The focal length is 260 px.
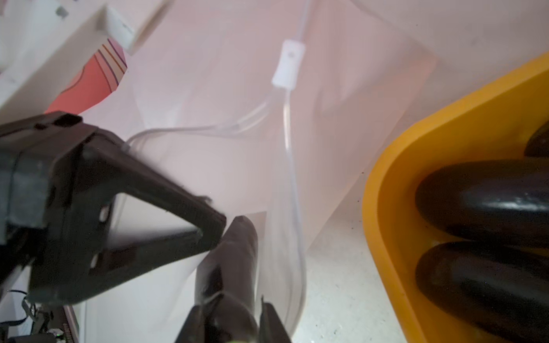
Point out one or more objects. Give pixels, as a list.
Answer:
- dark purple eggplant (228, 271)
- clear zip-top bag (238, 98)
- white slider (288, 63)

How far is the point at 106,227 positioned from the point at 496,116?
0.205 metres

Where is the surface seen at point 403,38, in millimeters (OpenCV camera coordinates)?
(112, -111, 255)

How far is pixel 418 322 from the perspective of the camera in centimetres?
13.4

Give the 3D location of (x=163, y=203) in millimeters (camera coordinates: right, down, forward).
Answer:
(-53, 14, 116)

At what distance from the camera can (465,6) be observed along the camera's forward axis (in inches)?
9.45

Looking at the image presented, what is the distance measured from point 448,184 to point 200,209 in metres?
0.143

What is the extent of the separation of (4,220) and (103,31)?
74mm

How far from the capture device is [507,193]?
14.7 centimetres

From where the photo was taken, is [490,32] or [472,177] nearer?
[472,177]

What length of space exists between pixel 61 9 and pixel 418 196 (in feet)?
0.677

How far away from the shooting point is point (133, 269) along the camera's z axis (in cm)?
11.7

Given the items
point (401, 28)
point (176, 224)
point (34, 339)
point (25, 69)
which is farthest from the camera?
point (34, 339)

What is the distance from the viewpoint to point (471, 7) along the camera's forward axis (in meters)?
0.238

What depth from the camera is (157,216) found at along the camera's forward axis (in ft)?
0.410

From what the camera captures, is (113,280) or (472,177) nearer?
(113,280)

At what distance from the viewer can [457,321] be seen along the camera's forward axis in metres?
0.169

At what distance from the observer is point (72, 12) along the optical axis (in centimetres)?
8.2
